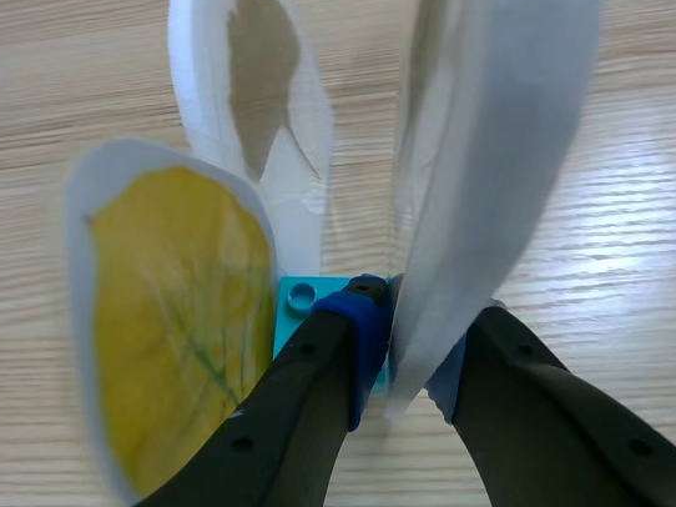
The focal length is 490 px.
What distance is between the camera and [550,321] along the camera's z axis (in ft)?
0.527

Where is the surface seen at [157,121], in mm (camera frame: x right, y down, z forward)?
(-86, -63, 242)

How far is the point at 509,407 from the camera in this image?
0.347 ft

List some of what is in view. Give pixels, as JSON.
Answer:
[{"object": "cyan brick", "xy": [294, 305]}, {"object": "brown leaf card", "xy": [253, 93]}, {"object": "yellow leaf card", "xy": [178, 305]}, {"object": "white laminated leaf card", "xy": [497, 155]}]

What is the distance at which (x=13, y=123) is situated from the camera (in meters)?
0.264

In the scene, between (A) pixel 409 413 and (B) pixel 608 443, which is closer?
(B) pixel 608 443

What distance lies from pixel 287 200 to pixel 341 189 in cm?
2.3

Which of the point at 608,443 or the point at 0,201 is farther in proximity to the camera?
the point at 0,201

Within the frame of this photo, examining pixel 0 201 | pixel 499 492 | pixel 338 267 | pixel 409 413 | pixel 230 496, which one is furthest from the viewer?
pixel 0 201

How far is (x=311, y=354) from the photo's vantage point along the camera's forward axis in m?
0.112

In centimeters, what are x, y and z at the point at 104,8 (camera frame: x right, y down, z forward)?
(-13.4, -14.0, 29.2)

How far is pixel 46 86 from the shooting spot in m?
0.271

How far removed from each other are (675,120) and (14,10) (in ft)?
1.184

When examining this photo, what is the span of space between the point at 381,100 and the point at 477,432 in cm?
14.9

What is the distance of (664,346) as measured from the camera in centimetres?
14.9

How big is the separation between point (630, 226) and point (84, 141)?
244 millimetres

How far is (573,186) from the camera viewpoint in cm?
18.1

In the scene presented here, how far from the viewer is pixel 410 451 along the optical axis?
0.499ft
